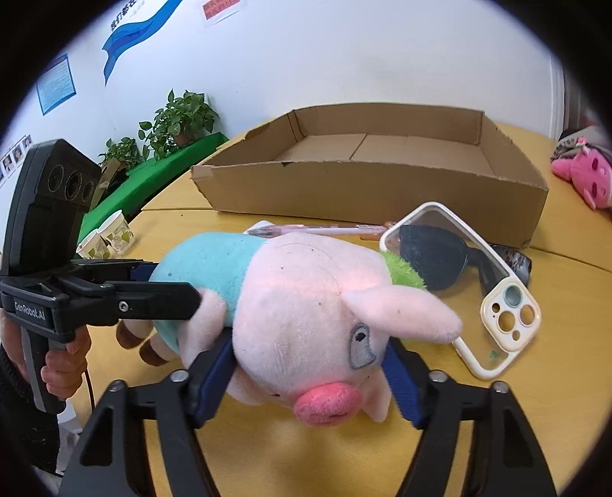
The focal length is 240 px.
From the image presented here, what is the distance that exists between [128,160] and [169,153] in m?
0.879

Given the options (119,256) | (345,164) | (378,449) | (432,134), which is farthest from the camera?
(432,134)

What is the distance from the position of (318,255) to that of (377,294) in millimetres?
34

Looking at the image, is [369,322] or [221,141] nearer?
[369,322]

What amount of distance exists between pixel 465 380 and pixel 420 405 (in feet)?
0.332

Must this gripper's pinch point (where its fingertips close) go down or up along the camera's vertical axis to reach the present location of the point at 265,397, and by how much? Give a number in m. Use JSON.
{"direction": "down", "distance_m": 0.031}

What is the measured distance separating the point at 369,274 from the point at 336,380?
0.048 meters

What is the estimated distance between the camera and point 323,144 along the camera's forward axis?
46.5cm

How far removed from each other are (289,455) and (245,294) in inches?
4.51

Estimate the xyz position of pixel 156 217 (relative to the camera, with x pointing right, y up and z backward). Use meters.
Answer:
(-0.340, 0.105, -0.442)

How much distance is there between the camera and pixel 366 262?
107mm

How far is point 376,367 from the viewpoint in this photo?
9.8 centimetres

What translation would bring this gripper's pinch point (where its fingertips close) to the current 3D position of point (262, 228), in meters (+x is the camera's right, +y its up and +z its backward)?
(-0.051, 0.077, -0.129)

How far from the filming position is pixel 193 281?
106 millimetres

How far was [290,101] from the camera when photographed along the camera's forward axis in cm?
89.9

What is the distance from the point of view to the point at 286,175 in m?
0.241

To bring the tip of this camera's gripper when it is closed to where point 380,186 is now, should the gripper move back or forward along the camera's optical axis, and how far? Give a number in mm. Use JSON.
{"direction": "forward", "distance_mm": 81}

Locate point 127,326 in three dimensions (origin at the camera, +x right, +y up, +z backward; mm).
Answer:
(-115, -40, -114)

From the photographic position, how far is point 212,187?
30.1 cm

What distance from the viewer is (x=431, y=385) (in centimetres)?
6.7

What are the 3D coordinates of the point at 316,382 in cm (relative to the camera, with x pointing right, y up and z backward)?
(0.4, -4.9, -8.9)

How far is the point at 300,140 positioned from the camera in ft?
1.718

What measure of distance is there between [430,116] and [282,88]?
78.6 cm

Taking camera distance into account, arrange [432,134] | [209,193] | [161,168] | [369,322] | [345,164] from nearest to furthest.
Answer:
[369,322] < [345,164] < [209,193] < [432,134] < [161,168]

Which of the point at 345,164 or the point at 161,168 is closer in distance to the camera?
the point at 345,164

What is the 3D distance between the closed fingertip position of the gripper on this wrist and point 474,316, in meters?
0.135

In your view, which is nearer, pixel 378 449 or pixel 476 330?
pixel 378 449
